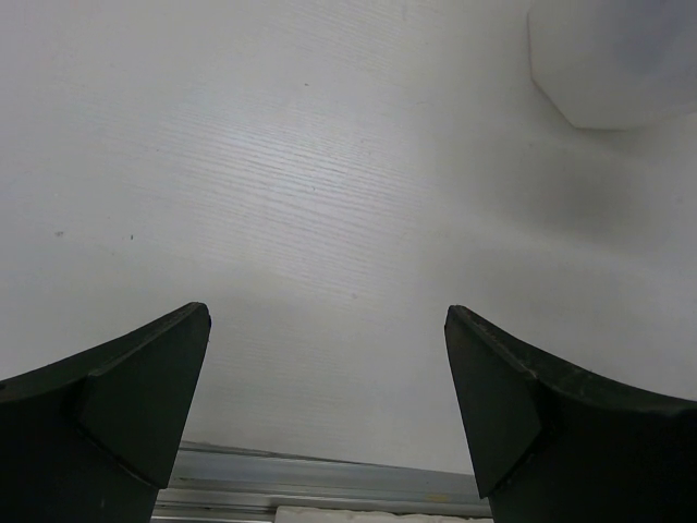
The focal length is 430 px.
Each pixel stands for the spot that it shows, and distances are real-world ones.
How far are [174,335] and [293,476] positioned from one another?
0.264 m

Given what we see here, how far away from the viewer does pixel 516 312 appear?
386 mm

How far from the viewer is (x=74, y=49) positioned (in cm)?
30.7

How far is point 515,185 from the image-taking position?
38.8cm

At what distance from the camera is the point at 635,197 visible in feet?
1.377

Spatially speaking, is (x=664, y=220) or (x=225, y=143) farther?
(x=664, y=220)

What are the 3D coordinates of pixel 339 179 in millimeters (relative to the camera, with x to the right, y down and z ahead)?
(-1, -71, 350)

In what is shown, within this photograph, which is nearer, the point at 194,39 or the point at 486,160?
the point at 194,39

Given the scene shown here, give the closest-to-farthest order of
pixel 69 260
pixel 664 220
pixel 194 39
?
pixel 69 260, pixel 194 39, pixel 664 220

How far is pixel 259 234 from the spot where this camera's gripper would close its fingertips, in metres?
0.198

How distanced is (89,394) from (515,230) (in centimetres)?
37.5

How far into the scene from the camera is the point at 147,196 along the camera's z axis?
0.316 metres

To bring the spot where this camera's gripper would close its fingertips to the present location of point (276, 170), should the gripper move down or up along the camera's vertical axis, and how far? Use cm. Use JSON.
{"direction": "up", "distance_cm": 9.2}

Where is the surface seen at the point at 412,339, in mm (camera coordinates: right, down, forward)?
(61, 62, 362)

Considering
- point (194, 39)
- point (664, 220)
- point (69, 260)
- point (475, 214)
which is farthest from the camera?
point (664, 220)

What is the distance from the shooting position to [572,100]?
363 millimetres

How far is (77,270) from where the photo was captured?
304 millimetres

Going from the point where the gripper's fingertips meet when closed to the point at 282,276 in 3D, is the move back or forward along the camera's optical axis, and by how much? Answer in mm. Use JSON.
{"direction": "forward", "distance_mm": 189}

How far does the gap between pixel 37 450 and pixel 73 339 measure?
276mm

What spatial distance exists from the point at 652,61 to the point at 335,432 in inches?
13.59

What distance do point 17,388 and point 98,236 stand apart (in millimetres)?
266

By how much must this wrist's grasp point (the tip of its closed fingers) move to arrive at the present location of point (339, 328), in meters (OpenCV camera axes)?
(0.005, 0.034, 0.198)

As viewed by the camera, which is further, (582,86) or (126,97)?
(582,86)

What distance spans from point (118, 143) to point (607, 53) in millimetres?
360

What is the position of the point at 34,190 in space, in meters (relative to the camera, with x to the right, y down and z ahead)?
(-0.216, -0.053, 0.299)

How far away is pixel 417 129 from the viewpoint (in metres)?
0.367

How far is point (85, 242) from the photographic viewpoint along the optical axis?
30.6 cm
